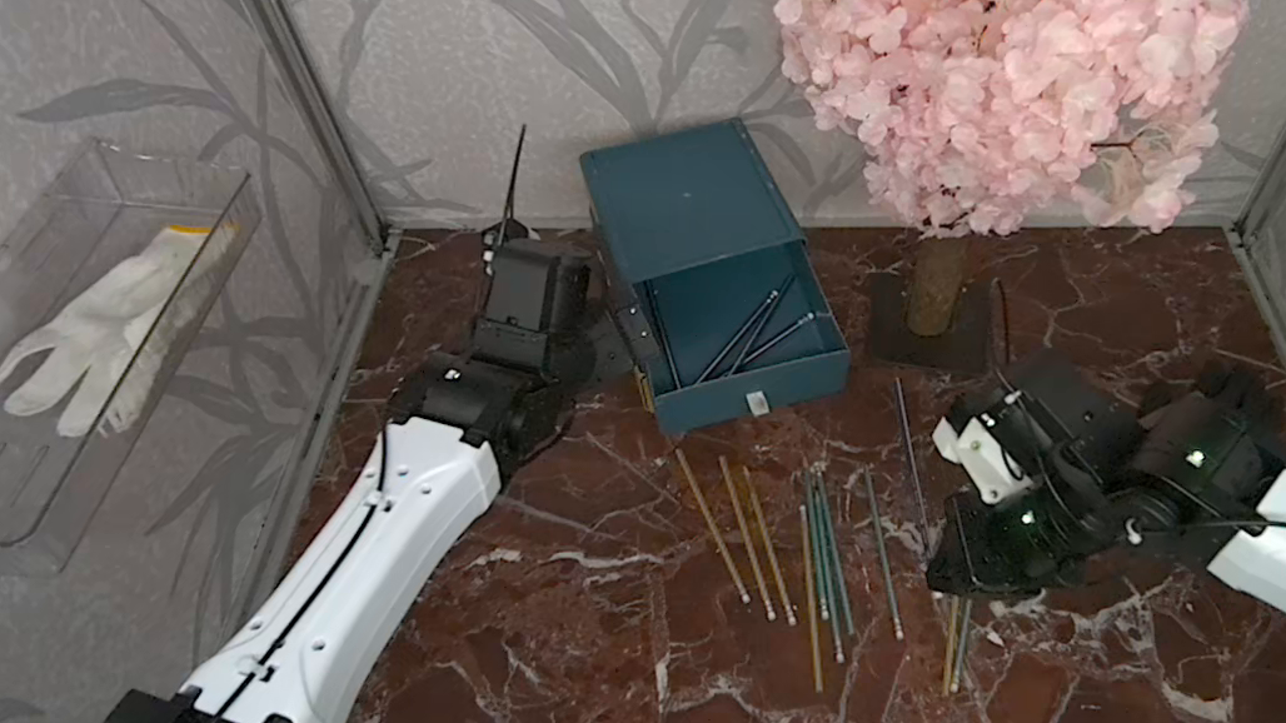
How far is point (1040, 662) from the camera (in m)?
0.869
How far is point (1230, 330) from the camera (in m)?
1.136
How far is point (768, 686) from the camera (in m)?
0.854
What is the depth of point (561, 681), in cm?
85.8
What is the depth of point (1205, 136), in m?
0.689
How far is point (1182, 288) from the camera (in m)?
1.172
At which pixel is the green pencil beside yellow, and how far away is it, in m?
(961, 667), 0.863 m
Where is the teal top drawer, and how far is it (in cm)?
(753, 335), 91.3 cm
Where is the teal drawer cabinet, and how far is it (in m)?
(732, 304), 0.932 m
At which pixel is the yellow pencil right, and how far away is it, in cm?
(957, 609), 89.9 cm
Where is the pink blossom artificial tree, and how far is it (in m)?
(1000, 26), 0.635 m
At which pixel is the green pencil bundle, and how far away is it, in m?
(827, 544), 0.937 m
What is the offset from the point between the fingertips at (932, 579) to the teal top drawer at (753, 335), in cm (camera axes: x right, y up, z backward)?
-14.2, 18.1, -20.4
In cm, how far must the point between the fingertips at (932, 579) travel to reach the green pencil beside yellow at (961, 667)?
20.7
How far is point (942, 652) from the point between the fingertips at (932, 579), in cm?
20.4
